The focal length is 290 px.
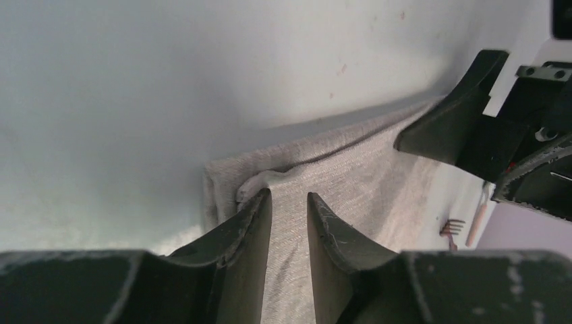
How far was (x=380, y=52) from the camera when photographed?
0.173m

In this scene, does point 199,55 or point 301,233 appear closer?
point 199,55

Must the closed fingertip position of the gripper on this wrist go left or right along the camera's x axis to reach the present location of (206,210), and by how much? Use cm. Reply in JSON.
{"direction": "left", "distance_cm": 3.6}

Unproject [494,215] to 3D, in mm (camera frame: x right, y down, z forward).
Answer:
(492, 125, 684)

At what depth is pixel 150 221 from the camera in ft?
0.387

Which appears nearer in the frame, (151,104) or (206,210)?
(151,104)

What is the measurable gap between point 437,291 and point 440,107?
0.231m

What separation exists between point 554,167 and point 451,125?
0.279 ft

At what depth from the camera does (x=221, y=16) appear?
106 millimetres

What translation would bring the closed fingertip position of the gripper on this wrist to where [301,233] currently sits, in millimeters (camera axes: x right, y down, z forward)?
(10, 26, 32)

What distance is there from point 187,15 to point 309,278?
0.572 ft

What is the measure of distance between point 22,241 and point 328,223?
0.099 metres

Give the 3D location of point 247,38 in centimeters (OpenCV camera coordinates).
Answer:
(-1.6, -5.0, 11.5)

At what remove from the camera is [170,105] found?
10.6cm

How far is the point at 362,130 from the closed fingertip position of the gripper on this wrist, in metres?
0.073

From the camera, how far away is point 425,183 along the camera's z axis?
0.298 m

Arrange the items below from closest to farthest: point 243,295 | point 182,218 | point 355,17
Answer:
point 243,295, point 182,218, point 355,17

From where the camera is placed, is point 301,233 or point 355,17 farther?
point 301,233

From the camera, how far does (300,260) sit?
0.189 meters

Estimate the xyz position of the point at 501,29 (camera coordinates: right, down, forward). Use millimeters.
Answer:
(210, -131, 281)

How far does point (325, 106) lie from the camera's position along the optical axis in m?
0.159

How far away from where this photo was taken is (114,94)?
0.093 meters

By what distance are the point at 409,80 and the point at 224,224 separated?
17.2cm

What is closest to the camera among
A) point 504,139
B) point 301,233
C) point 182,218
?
point 182,218

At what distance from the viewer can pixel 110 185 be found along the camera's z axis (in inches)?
4.04

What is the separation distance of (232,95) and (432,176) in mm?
260

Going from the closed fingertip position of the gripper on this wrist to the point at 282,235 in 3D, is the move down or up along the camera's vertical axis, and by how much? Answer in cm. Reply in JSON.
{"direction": "down", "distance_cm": 2.4}
